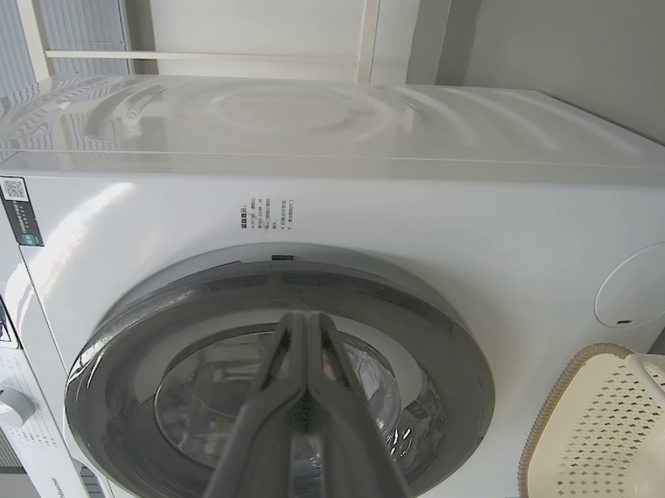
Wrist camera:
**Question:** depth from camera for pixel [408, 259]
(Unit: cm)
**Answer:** 37.7

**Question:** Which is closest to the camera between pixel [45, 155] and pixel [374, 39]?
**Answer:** pixel [45, 155]

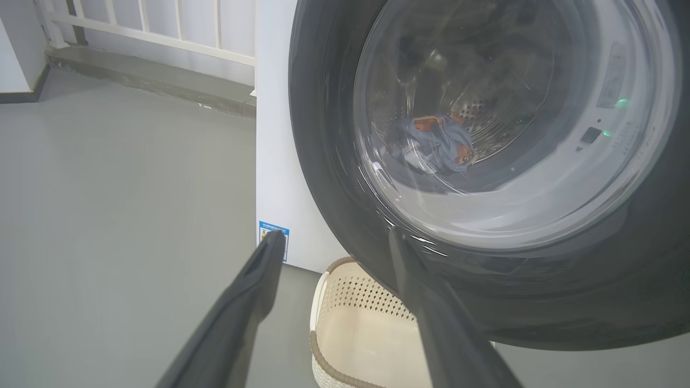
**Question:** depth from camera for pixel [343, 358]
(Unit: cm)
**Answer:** 49.9

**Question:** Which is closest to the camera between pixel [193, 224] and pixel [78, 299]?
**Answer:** pixel [78, 299]

